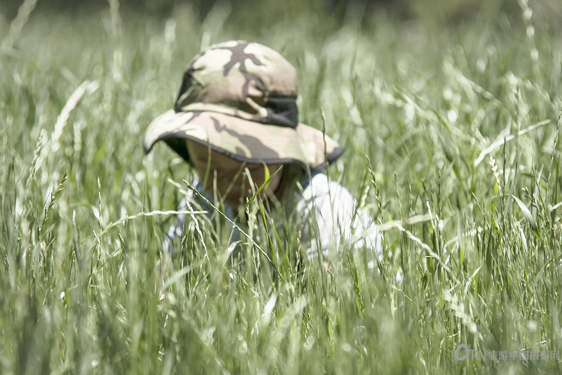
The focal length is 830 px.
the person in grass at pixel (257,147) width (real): 28 centimeters.
